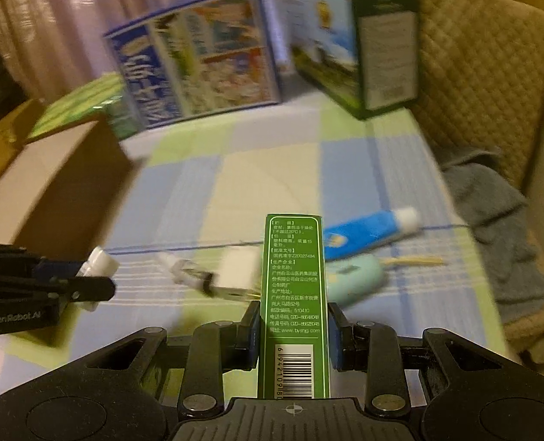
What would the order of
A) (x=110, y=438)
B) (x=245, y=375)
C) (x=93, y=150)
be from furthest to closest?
(x=93, y=150) → (x=245, y=375) → (x=110, y=438)

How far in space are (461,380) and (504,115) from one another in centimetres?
76.5

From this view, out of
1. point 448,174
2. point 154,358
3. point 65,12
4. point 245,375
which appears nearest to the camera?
point 154,358

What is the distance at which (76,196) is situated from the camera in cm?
39.2

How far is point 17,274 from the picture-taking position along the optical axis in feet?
0.627

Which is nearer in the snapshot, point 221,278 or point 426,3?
point 221,278

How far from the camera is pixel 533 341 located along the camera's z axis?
526 millimetres

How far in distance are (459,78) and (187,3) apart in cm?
54.2

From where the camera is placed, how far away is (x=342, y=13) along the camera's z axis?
0.357 metres

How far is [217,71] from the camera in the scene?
50.8 cm

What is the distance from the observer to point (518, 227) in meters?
0.540

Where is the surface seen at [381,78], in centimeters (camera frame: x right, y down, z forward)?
(15.9, -21.2, 42.7)

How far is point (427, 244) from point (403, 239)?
28mm

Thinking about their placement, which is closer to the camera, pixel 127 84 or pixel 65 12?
pixel 127 84

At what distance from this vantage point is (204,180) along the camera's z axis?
0.456 m

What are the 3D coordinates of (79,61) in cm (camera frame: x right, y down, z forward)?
(-105.2, -86.5, 136.2)

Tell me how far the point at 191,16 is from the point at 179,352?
0.511m

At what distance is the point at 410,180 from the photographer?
0.374 m

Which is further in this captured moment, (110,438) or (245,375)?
(245,375)

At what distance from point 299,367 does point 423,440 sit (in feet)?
0.237

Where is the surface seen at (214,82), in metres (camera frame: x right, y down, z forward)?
(-0.104, -0.243, 0.526)

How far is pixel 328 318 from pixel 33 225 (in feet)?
1.206

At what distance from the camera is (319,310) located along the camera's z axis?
4.90 inches
